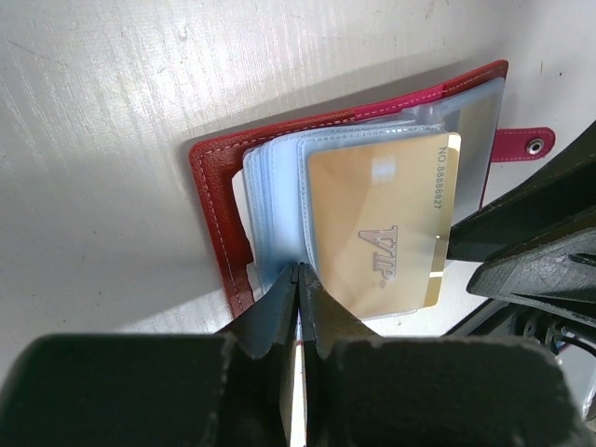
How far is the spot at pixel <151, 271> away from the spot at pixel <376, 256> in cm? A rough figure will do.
Approximately 8cm.
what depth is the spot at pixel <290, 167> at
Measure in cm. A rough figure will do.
Approximately 12cm.
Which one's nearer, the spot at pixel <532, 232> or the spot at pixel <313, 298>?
The spot at pixel <313, 298>.
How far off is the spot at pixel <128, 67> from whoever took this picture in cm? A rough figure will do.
Approximately 10cm.
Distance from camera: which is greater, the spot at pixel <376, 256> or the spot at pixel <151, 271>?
The spot at pixel <376, 256>.
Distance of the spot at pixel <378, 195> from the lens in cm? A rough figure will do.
Approximately 13cm.
